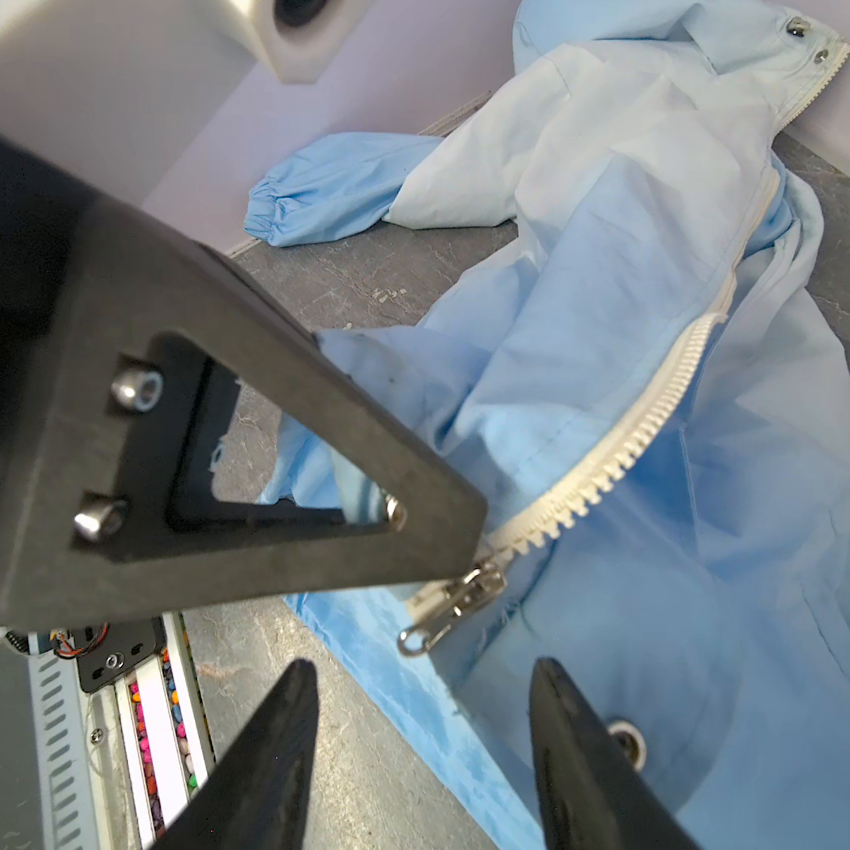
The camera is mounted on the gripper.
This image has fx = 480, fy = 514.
Relative to the jaws, the side-to-side position of the teeth at (618, 459) is 0.041 meters to the right.
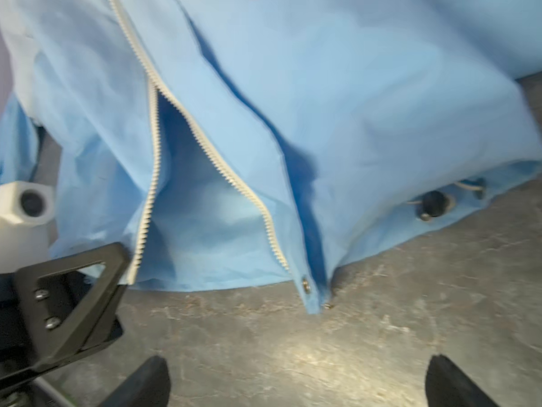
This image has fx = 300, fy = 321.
Relative to the jaws, the side-to-side position of the cream tooth rows at (155, 141) is 0.104 meters to the left.
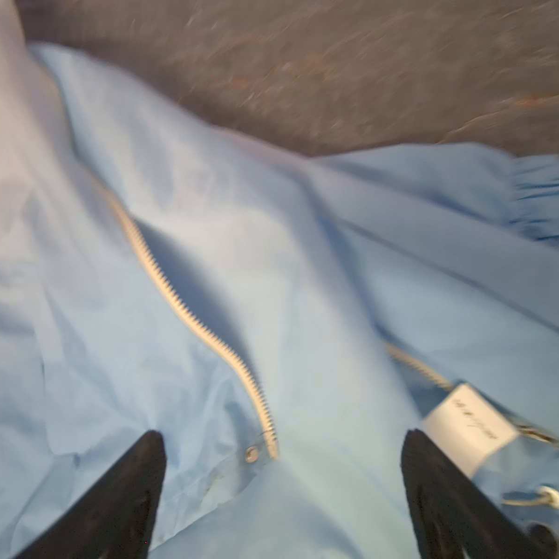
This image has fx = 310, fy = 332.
Relative to the jaws, the side-to-side position of the gathered cuff is 0.177 meters to the right.
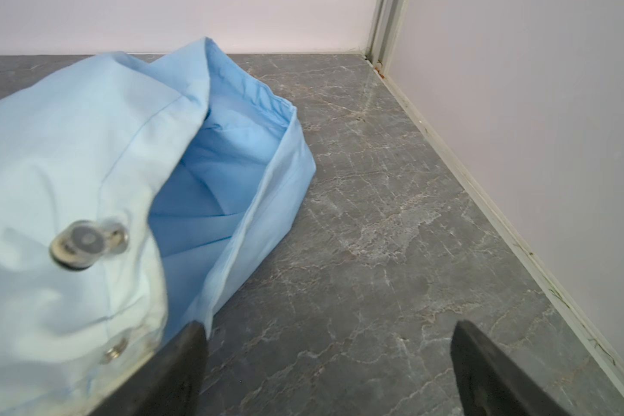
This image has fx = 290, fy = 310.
Relative to the jaws, the side-to-side position of the metal snap button is 0.086 meters to the left.
